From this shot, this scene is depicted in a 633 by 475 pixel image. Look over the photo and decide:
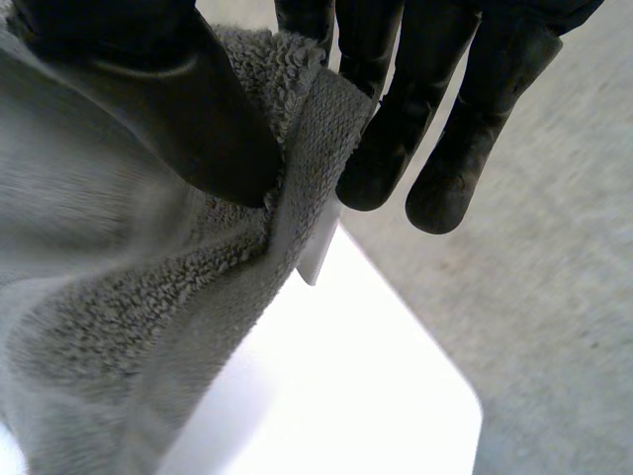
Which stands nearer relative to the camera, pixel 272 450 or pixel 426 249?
pixel 272 450

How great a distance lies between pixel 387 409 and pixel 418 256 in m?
0.29

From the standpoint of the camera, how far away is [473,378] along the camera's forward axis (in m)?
0.70

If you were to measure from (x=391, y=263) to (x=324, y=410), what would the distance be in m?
0.36

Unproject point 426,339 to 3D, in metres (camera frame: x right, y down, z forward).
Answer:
(0.207, 0.192, 0.707)

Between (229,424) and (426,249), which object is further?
(426,249)

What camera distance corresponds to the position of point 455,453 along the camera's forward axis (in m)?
0.56

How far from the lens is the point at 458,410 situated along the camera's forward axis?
2.065 feet

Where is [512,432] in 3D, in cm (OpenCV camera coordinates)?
(35.7, 35.5, 68.9)

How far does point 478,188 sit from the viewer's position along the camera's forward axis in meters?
0.64

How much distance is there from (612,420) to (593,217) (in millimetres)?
325

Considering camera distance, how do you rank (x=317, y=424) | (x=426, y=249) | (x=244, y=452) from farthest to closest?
(x=426, y=249) → (x=317, y=424) → (x=244, y=452)

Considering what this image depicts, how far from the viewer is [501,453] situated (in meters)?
0.71

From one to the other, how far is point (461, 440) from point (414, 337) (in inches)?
6.68

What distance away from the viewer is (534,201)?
0.60 meters

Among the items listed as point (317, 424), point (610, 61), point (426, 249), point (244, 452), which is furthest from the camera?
point (426, 249)

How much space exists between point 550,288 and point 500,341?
125 millimetres

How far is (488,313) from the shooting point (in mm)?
669

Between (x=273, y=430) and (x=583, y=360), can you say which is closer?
(x=273, y=430)

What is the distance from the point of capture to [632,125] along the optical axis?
20.62 inches

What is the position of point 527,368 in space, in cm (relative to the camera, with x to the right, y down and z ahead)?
(36.4, 22.8, 65.5)

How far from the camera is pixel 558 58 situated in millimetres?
550

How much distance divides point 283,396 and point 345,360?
13.0cm
